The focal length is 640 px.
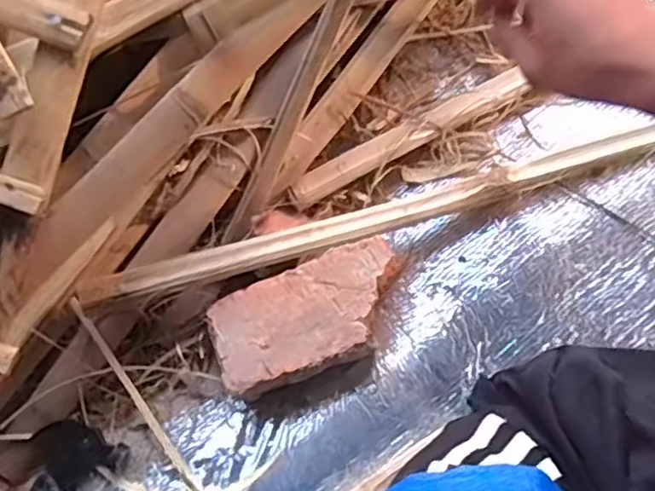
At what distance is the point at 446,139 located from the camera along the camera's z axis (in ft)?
1.775

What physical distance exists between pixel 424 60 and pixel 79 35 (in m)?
0.300

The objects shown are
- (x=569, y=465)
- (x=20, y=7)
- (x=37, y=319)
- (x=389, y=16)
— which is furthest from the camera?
(x=389, y=16)

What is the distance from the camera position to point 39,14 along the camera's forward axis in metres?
0.409

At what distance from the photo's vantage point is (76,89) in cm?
43.0

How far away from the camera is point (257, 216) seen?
0.515 metres

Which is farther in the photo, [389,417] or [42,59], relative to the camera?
[389,417]

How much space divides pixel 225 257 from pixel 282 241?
0.152 feet

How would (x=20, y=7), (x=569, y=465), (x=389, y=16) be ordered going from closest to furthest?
(x=569, y=465) → (x=20, y=7) → (x=389, y=16)

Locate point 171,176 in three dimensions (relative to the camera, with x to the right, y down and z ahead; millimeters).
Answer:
(-125, -56, 509)

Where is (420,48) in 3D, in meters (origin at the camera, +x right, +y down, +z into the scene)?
(0.084, -0.180, 0.580)

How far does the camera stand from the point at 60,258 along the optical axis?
450 mm

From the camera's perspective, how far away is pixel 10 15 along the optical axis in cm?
41.1

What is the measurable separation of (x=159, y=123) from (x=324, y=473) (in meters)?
0.290

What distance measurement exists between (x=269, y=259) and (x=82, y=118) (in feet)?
0.588

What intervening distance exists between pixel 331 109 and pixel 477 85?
0.127 m

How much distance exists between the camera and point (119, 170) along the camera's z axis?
0.452 meters

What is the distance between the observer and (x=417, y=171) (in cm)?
54.8

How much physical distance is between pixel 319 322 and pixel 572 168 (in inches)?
9.67

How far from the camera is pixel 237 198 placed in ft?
1.725

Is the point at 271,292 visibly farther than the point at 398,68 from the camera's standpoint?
No

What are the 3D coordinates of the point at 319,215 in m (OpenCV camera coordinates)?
(-0.007, -0.026, 0.548)
